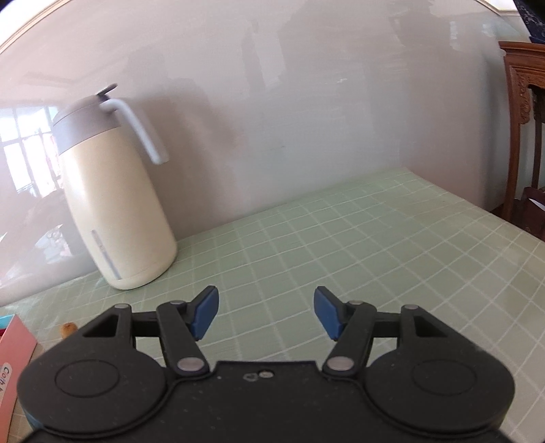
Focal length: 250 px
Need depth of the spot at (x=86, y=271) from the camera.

16.2 inches

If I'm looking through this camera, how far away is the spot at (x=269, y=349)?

7.6 inches

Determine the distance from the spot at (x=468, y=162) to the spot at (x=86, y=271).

38.6 inches

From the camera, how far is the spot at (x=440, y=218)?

11.2 inches

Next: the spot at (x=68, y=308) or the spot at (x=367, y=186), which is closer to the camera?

The spot at (x=68, y=308)

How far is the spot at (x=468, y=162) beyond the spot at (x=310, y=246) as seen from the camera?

8.8 inches

